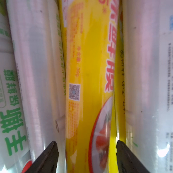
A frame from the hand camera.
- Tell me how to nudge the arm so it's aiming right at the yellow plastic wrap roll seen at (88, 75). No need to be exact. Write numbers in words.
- Zero centimetres left; seven centimetres up.
